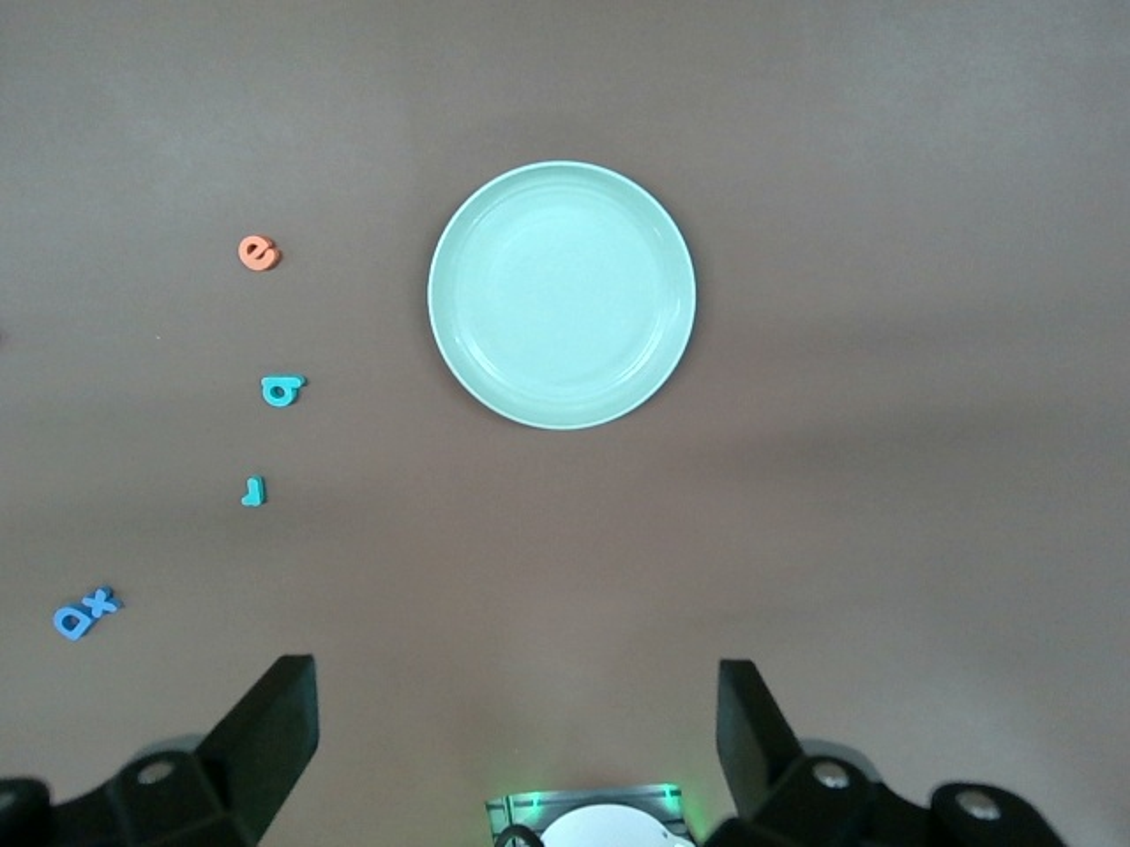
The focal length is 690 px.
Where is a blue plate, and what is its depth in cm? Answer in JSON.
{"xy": [562, 274], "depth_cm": 52.4}
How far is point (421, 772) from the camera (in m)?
0.676
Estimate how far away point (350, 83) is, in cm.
48.6
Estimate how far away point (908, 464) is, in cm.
57.7
